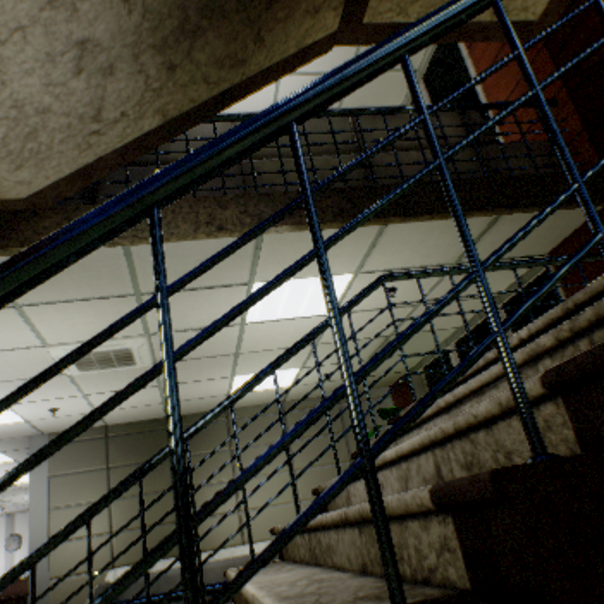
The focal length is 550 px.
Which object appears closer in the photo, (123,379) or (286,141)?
(286,141)

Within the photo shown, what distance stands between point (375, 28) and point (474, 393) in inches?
155

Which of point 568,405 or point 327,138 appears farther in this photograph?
point 327,138

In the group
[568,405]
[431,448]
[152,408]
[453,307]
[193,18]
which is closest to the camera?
[568,405]

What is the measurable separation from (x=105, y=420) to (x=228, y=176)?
5.80m

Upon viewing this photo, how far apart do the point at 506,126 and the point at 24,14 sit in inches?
196

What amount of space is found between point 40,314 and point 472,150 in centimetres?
411

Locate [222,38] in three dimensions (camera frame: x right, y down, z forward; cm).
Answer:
(-55, -181, 378)

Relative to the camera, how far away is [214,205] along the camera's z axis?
3948mm

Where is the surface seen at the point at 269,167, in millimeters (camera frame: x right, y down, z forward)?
(-283, -1118, 4591)

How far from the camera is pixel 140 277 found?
4.46 meters

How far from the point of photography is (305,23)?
4322mm

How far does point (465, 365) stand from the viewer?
3.19ft

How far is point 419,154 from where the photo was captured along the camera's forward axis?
16.2 feet

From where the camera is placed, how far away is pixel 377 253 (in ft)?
16.1

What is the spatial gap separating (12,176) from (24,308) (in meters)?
1.58

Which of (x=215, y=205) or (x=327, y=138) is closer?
(x=215, y=205)

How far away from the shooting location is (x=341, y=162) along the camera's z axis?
15.2ft

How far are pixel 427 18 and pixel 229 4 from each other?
8.95 ft

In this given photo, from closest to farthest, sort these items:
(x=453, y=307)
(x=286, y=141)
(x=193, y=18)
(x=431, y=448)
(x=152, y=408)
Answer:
1. (x=431, y=448)
2. (x=193, y=18)
3. (x=286, y=141)
4. (x=453, y=307)
5. (x=152, y=408)

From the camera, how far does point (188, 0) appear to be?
3.30 m

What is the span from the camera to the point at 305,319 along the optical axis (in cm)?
608

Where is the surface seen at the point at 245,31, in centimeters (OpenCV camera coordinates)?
(-41, -191, 389)
